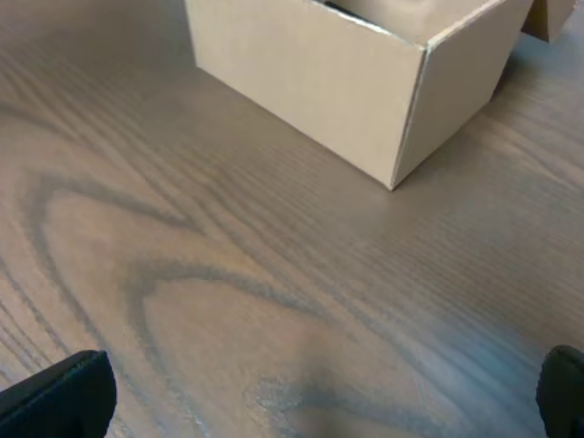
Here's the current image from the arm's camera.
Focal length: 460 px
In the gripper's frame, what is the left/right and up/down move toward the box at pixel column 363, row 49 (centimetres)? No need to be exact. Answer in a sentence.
Translate 2 cm right and 5 cm up.
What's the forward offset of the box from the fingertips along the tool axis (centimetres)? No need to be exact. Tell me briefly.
Estimated 18 cm.
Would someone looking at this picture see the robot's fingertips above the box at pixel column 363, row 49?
No.
